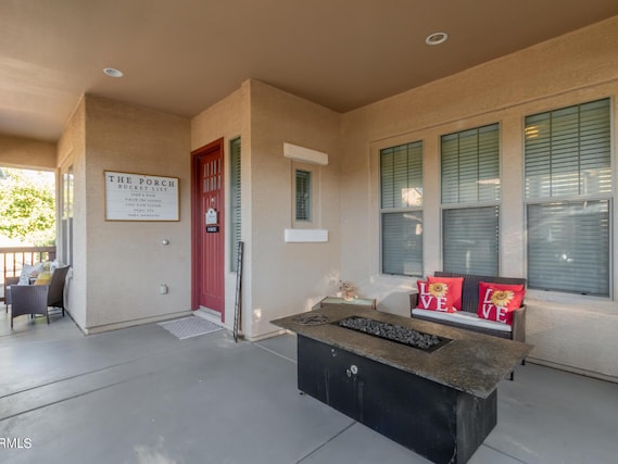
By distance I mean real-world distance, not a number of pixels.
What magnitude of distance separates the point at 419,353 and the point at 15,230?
598 inches

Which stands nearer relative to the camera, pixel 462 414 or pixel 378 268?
pixel 462 414

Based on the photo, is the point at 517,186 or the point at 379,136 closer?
the point at 517,186

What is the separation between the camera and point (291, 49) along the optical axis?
3194 mm

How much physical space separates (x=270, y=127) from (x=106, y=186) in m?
2.36

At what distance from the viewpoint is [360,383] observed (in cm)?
214

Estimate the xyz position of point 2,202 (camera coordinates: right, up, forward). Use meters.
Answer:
(-11.25, 1.08, 11.41)

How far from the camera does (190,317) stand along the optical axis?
485 centimetres

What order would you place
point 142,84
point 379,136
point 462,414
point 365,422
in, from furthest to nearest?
point 379,136 > point 142,84 > point 365,422 > point 462,414

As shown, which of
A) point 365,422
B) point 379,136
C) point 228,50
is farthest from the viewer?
point 379,136

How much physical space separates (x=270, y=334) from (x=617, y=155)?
3967mm

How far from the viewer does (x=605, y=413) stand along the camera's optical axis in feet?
7.65

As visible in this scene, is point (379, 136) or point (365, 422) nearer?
point (365, 422)

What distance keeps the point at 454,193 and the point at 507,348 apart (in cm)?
230

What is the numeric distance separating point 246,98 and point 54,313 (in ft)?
15.3

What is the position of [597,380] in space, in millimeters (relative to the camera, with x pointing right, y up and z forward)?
(2549, -1314, 2848)

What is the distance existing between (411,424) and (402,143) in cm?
348

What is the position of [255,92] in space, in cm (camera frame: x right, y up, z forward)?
(-66, 170, 387)

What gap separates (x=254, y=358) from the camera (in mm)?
3349

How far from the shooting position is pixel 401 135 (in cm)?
435

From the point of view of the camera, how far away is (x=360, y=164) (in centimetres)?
479

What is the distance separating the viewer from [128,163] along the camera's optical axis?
14.5 ft

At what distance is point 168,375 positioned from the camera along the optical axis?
2909mm
